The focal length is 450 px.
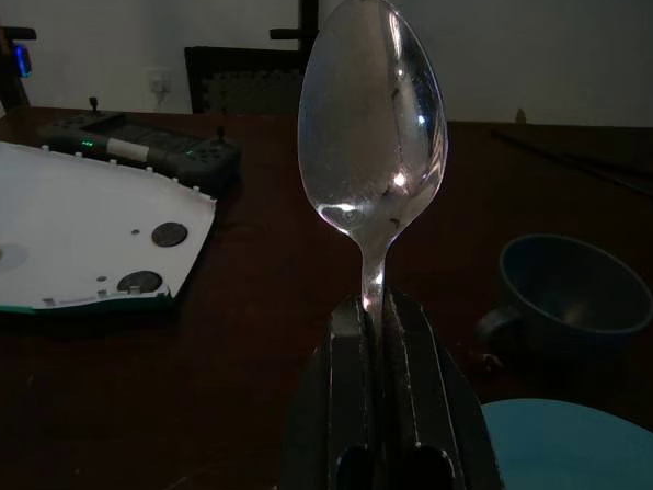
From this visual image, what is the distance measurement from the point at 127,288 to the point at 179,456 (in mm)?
133

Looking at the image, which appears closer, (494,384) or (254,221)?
(494,384)

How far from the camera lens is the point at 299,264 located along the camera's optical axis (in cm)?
38.5

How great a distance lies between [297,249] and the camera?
0.403 metres

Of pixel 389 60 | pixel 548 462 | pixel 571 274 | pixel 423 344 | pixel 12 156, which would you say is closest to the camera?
pixel 423 344

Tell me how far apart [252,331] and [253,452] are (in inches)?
3.55

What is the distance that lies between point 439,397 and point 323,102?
0.292 feet

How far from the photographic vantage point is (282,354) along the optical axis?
307mm

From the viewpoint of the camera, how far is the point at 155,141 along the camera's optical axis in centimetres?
48.2

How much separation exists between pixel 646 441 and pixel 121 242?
0.382m

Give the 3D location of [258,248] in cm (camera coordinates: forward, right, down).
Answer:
(40.2, -5.9, 0.3)

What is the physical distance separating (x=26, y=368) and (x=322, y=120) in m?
0.269

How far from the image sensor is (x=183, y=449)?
0.250 meters

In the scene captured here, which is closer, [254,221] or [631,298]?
[631,298]

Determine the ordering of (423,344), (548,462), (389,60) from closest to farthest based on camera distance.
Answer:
1. (423,344)
2. (389,60)
3. (548,462)

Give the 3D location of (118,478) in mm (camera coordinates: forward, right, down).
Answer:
(237, -107, 120)

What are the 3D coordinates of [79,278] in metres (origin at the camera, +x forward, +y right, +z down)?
(0.330, -0.176, 0.024)

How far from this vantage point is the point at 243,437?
0.257 m

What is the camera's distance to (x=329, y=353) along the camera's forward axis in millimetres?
82

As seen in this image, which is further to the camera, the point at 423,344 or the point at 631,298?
the point at 631,298

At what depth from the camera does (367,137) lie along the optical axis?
0.405 feet

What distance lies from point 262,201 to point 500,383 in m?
0.281

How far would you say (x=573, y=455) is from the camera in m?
0.247
